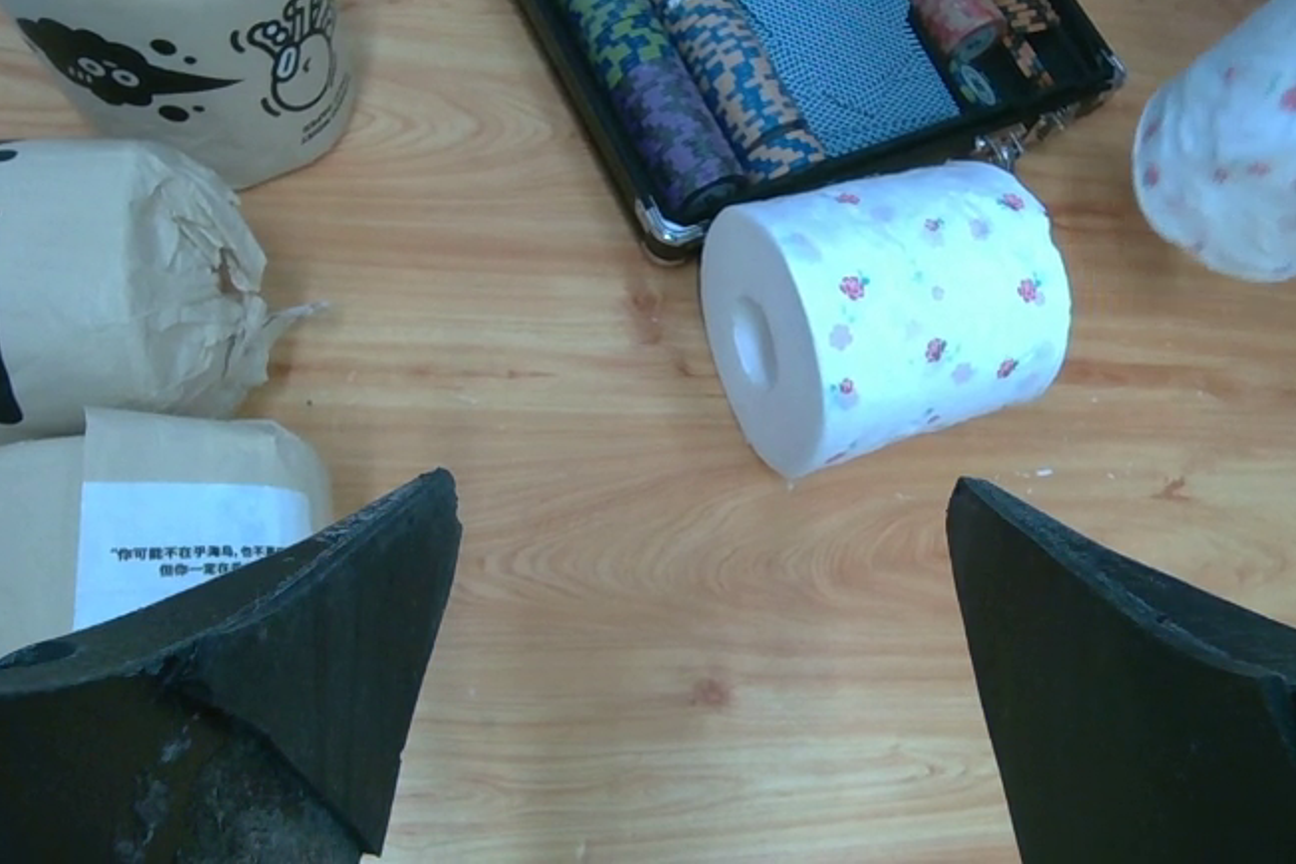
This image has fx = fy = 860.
(1) What would a ruler say the white roll at 884,285 is, lengthwise (centimetres)? A rough figure will do. Format: JSON
Solution: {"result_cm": 15}
(2) Estimate the white roll at 884,285's real width, not how big it looks in the image. In centimetres, please. A rough figure will do. Format: JSON
Solution: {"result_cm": 10}
(3) Give the depth of the black case at 990,136 relative to the camera. In centimetres, please. A rough figure will do. Format: JSON
Solution: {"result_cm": 44}
